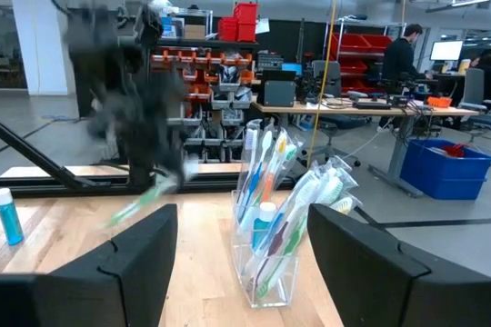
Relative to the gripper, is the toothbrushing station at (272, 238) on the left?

no

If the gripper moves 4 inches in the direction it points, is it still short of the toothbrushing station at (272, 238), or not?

yes

